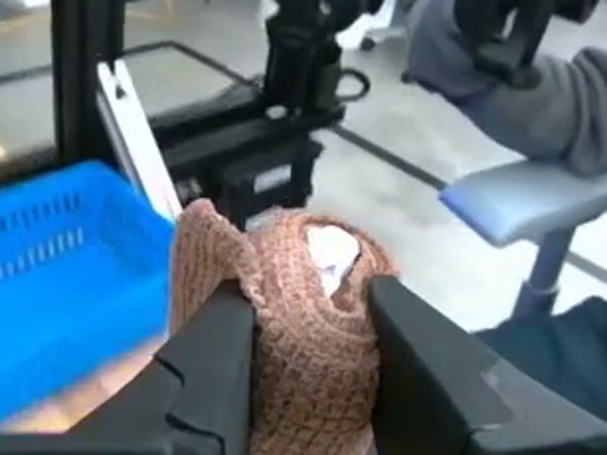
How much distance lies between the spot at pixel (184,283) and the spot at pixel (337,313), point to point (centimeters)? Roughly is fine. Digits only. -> 4
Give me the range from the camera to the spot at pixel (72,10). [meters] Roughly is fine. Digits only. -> 0.43
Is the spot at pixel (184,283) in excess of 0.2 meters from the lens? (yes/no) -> No
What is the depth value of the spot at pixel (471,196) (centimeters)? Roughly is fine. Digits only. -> 72
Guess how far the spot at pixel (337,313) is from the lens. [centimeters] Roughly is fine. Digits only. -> 9
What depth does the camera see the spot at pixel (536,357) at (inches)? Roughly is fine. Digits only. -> 29
